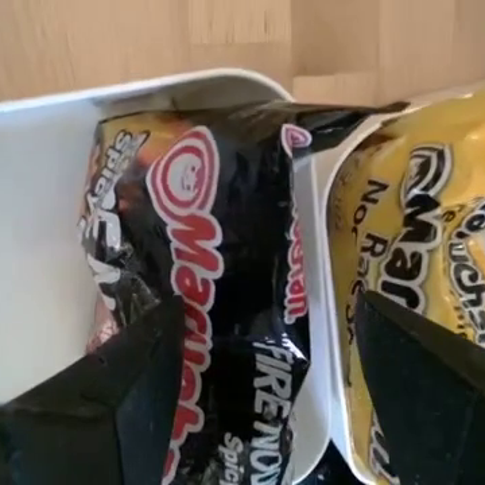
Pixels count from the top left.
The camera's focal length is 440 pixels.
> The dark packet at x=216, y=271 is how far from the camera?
9.7cm
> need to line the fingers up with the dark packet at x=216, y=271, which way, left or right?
left
